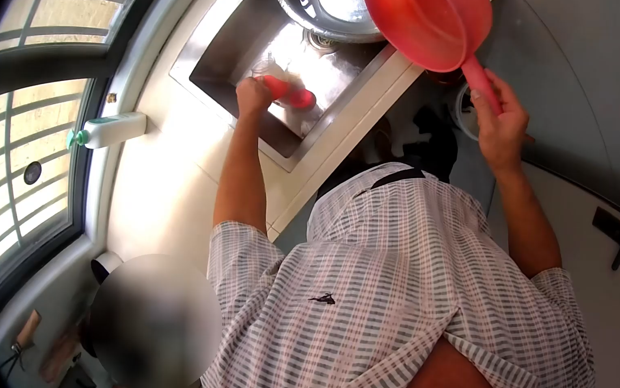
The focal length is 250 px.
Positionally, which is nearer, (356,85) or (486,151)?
(486,151)

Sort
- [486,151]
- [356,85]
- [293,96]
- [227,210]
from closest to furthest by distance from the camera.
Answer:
[486,151], [227,210], [356,85], [293,96]

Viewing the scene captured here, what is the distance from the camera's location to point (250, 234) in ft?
1.128

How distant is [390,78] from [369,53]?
26.0 cm

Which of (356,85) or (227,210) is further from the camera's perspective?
(356,85)

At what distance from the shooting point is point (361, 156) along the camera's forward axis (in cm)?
120.6

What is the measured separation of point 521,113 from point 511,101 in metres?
0.024

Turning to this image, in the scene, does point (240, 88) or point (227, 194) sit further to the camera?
point (240, 88)

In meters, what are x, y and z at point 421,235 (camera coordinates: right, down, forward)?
(0.122, 0.046, 0.253)

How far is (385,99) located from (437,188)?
0.253m

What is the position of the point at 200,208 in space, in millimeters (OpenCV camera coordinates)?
(-307, 39, 647)

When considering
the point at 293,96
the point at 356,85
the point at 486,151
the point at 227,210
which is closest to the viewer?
the point at 486,151

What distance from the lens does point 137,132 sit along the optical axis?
0.620 m

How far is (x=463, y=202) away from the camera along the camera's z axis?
34.6 cm

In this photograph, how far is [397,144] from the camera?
1.263m

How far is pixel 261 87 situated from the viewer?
502 millimetres

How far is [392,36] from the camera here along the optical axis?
388 mm

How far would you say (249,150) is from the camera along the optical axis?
1.485 feet

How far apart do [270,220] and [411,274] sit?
0.473 meters

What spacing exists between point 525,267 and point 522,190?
0.427 feet

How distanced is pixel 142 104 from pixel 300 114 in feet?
1.646

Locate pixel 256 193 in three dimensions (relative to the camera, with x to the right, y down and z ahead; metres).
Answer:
(-0.093, -0.001, 0.426)

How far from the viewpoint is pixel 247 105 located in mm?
488
